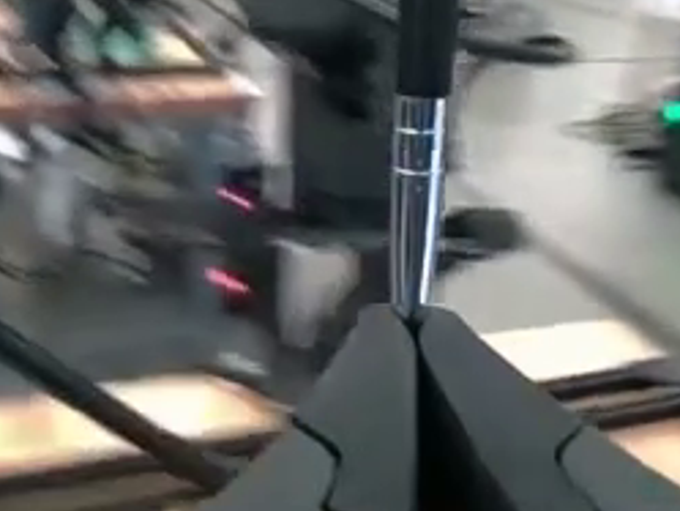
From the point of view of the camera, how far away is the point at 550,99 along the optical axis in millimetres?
4882

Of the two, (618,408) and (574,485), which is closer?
(574,485)

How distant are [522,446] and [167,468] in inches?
27.53

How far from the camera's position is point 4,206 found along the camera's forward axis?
2.815m

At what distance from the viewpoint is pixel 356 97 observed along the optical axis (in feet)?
1.385

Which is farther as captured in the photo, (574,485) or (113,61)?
(113,61)

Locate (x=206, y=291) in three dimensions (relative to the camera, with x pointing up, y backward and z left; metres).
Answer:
(-0.096, -2.527, 0.379)

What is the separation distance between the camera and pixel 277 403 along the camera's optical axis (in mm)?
886

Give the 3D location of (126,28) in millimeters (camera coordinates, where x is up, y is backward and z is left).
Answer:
(569, -2181, 532)

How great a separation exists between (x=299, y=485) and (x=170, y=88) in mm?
1938

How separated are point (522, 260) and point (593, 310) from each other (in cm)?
35.8

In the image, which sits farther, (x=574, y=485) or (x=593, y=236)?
(x=593, y=236)

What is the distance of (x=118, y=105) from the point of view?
72.54 inches

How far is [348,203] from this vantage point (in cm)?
44.0

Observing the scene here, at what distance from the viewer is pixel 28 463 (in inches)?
30.33

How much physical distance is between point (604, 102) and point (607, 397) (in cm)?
396.9

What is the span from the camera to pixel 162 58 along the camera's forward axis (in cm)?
207.0
